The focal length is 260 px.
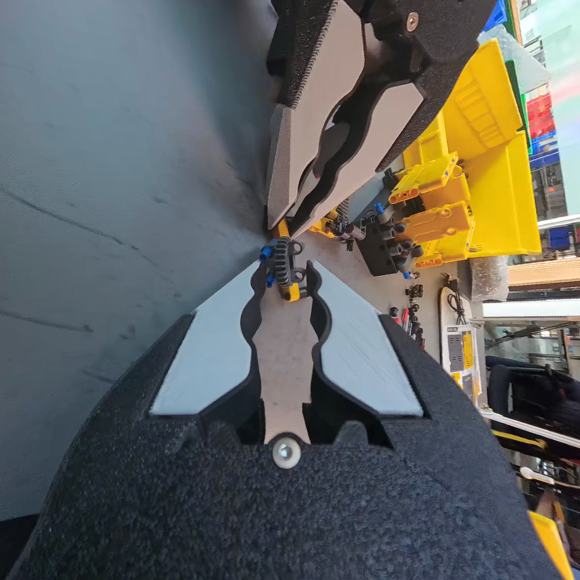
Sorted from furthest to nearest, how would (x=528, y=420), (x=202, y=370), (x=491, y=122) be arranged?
(x=528, y=420) > (x=491, y=122) > (x=202, y=370)

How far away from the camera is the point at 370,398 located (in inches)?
2.61

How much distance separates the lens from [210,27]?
14.6 cm

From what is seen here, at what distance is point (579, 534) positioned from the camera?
1685 mm

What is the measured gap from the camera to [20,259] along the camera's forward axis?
86mm

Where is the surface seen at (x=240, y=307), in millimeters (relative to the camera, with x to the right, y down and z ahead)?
(-19, 6, 97)

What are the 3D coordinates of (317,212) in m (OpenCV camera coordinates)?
(0.016, -0.047, 0.153)

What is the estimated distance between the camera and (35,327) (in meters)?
0.087

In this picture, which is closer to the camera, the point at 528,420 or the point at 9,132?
the point at 9,132

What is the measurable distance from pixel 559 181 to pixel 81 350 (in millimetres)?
5322

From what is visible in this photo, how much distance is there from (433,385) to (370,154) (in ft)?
0.407

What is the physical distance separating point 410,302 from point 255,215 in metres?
0.225

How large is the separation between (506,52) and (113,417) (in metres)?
0.670

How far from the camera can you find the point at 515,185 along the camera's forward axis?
1.465 ft

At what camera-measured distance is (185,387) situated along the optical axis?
69 millimetres

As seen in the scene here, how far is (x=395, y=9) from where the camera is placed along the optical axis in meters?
0.103

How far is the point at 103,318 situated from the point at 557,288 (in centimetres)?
290.9

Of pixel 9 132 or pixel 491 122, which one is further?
pixel 491 122

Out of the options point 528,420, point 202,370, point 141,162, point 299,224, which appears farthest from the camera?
point 528,420

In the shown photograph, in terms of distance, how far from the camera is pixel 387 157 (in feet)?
0.479

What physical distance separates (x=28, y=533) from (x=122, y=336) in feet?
0.203

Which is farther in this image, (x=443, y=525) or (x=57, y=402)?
(x=57, y=402)

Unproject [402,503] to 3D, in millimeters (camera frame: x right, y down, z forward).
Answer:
(20, 37, 45)
